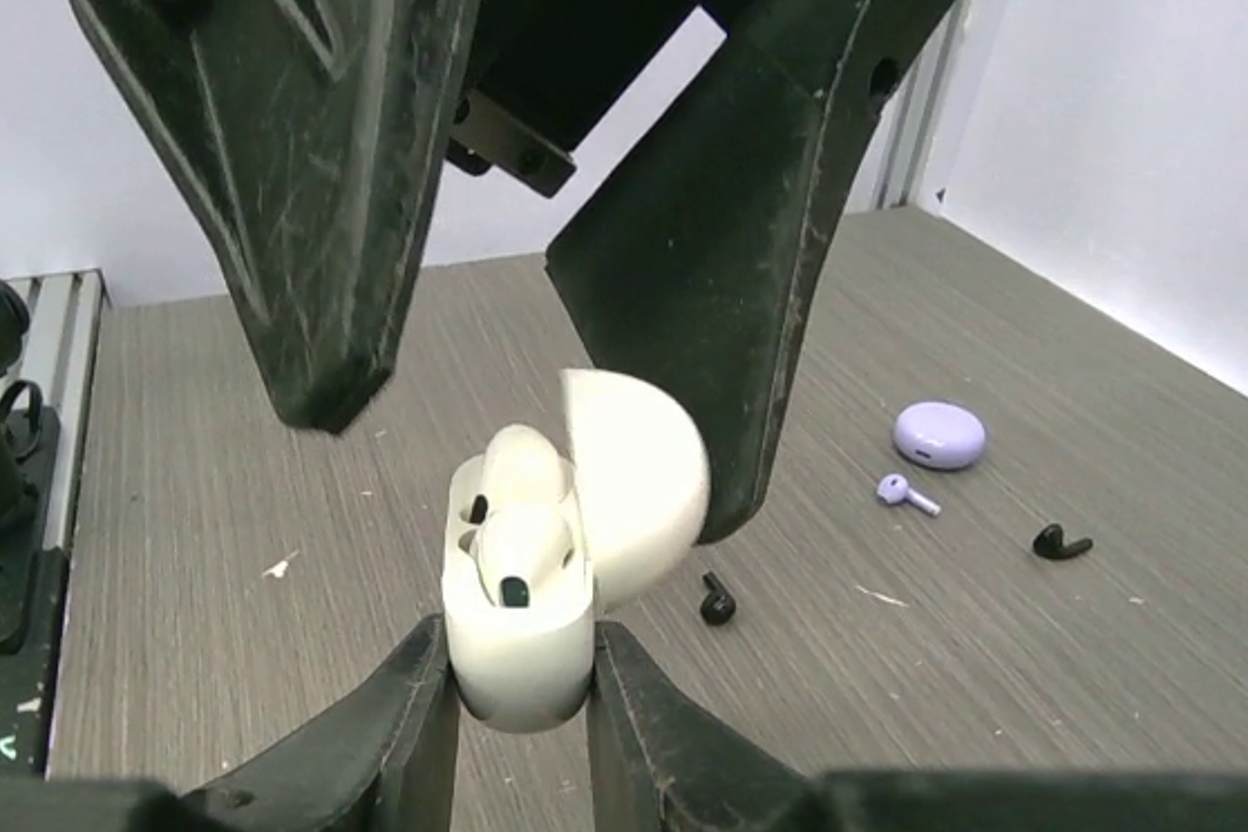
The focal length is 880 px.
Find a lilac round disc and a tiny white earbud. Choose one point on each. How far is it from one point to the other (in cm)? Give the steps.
Lilac round disc: at (938, 432), depth ≈ 48.7 cm
Tiny white earbud: at (526, 537), depth ≈ 11.5 cm
Offset across the image ≈ 23.2 cm
Depth offset = 48.7 − 11.5 = 37.2 cm
Straight-line distance = √(offset across the image² + depth offset²) = √(23.2² + 37.2²) = 43.8 cm
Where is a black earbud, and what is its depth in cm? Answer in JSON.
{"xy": [719, 604], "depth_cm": 40.4}
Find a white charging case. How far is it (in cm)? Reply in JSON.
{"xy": [634, 504], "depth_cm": 11.3}
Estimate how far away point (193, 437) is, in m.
0.52
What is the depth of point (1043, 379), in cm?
56.8
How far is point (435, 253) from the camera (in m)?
0.73
